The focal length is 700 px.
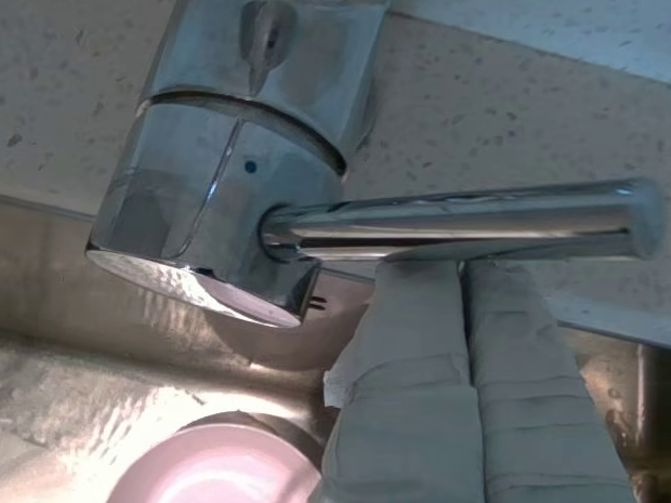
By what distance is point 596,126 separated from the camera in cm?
23.2

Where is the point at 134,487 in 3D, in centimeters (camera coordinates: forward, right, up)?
(36.4, -10.4, -12.3)

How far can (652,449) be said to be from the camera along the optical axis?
364 mm

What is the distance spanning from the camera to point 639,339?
0.213m

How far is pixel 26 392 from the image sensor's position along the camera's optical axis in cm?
40.0

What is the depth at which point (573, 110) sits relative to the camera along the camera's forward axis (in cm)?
23.3

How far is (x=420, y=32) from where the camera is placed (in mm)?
236

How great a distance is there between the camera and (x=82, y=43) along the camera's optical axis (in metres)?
0.219

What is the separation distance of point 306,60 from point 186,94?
2.4 centimetres

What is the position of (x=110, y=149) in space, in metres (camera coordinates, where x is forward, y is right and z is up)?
(0.215, -0.066, 0.030)

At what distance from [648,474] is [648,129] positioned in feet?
0.808

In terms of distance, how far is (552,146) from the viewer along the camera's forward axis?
22.8 centimetres

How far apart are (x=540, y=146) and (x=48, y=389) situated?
1.012 ft

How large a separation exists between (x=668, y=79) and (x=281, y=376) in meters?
0.262

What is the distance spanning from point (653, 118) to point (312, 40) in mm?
146

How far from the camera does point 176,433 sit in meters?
0.366

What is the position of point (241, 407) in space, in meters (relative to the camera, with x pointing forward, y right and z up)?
(0.399, -0.053, -0.089)
